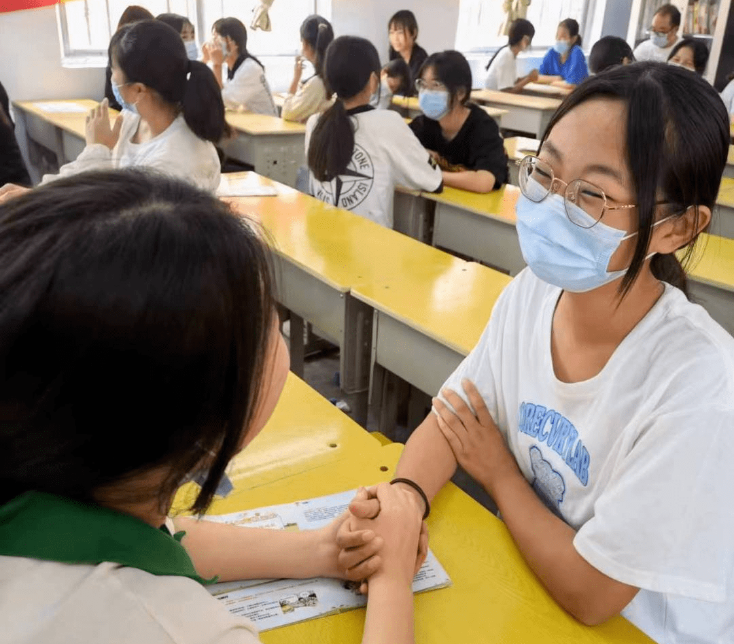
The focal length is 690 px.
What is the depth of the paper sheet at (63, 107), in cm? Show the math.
Endpoints: (34, 106), (86, 107)
Real size ≈ 37.7 cm
Size in the image = √((86 - 34)² + (107 - 106)²) = 52 px
Distance from the camera = focal length × real size / size in the image = 690 × 37.7 / 52 = 500.3 cm
